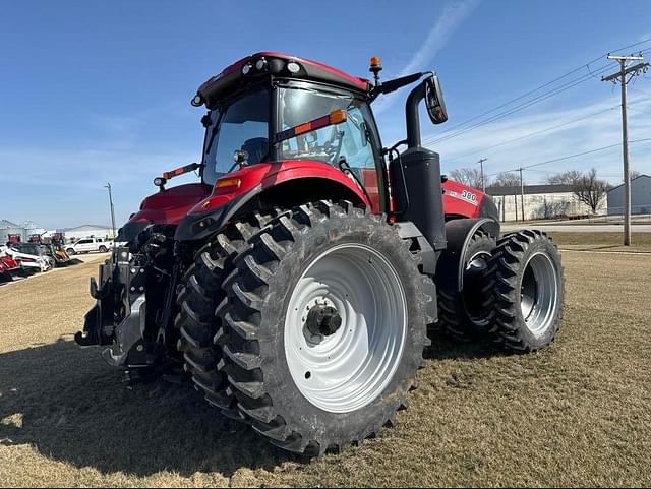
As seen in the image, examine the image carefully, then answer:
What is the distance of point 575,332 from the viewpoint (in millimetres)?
5168

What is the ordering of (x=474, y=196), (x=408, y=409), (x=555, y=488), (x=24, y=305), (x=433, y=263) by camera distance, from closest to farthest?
(x=555, y=488)
(x=408, y=409)
(x=433, y=263)
(x=474, y=196)
(x=24, y=305)

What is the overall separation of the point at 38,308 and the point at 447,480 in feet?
33.5

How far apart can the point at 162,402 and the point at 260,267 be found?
6.33 ft

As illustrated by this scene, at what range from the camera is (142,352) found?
2.99 meters

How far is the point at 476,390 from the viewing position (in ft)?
11.9

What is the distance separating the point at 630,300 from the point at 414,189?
15.4 ft

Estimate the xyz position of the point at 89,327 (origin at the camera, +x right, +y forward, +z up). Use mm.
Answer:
(-1776, 3496, -626)

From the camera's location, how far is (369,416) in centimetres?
284

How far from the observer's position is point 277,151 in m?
3.41

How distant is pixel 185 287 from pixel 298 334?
30.4 inches

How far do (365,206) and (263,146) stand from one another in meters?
0.91

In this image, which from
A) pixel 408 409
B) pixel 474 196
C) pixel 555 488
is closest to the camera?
pixel 555 488

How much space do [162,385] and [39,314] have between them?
21.4ft

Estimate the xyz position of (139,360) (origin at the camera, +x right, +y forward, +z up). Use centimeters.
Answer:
(-119, 298, -74)

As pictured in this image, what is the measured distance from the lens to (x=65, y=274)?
67.2ft

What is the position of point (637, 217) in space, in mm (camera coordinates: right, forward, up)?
(35280, 52688, 3108)

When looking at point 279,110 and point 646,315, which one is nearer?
point 279,110

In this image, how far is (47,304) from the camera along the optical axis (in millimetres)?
10539

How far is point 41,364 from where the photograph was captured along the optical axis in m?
5.10

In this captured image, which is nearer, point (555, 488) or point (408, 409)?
point (555, 488)

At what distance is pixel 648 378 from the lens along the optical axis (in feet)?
12.1

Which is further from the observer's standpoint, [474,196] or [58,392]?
[474,196]
